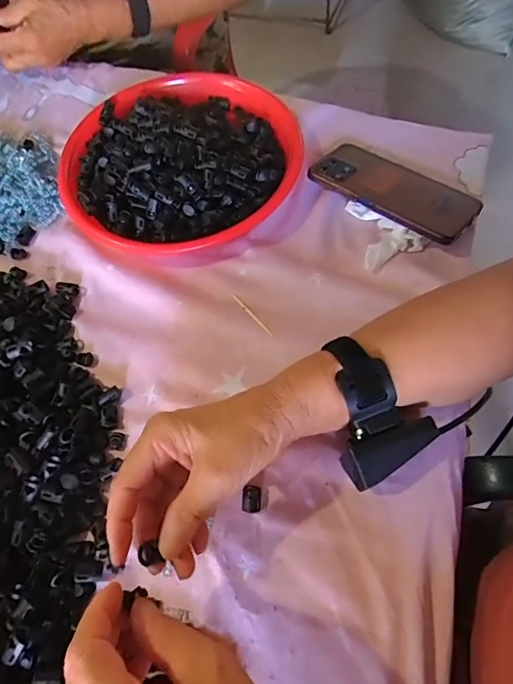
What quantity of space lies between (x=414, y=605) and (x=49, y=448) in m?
0.290

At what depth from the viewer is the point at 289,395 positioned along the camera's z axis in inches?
11.54

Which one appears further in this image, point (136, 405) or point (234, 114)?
point (234, 114)

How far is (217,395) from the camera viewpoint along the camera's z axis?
372mm

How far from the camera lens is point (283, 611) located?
30.3 centimetres

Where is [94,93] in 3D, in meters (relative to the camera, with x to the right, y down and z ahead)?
(-0.207, -0.319, 0.560)

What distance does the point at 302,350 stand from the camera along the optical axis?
383mm

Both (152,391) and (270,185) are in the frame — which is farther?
(270,185)

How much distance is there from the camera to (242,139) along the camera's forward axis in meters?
0.483

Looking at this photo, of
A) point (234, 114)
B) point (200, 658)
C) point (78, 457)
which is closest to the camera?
point (200, 658)

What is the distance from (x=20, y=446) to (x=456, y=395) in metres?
0.340

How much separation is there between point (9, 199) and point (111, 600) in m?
0.410

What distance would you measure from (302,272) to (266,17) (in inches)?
57.95

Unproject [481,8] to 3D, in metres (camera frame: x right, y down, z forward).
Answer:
(0.652, -0.966, 1.266)

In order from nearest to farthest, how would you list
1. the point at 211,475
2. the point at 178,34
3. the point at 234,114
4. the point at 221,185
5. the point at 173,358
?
the point at 211,475
the point at 173,358
the point at 221,185
the point at 234,114
the point at 178,34

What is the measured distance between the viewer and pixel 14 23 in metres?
0.535

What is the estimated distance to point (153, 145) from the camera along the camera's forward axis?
0.432m

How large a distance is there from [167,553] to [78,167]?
15.90 inches

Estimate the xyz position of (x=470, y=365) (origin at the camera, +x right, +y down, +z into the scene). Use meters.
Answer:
(0.155, 0.017, 0.315)

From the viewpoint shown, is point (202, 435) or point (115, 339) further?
point (115, 339)

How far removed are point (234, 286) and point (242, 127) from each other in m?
0.207

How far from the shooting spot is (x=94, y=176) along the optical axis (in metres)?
0.469

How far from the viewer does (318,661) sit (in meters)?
0.289
